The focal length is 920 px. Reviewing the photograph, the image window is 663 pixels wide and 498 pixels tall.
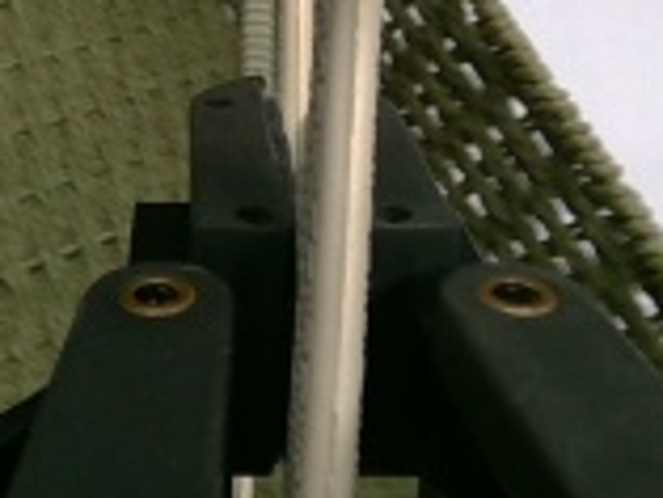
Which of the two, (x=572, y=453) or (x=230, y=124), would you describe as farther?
(x=230, y=124)

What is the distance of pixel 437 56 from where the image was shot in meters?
0.24

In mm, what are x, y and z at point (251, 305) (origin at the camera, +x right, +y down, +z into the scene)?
(-8, 5, 89)

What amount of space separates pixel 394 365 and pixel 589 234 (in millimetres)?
138

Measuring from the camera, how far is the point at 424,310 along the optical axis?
0.09 m

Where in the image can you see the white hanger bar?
(344, 78)

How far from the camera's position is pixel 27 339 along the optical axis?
0.27 m

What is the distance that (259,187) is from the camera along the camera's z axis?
0.311ft

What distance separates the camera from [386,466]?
0.09 m

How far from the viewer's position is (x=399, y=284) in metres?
0.09

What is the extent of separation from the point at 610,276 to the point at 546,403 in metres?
0.15

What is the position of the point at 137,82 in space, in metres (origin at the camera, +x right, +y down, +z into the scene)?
(-0.068, -0.058, 0.310)

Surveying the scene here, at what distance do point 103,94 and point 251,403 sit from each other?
0.24m

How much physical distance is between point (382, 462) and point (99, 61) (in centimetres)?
24.8

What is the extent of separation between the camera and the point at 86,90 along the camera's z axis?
304 millimetres

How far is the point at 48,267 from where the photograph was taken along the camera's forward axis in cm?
27.9

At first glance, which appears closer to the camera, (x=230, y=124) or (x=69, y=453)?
(x=69, y=453)

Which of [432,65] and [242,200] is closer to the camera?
[242,200]
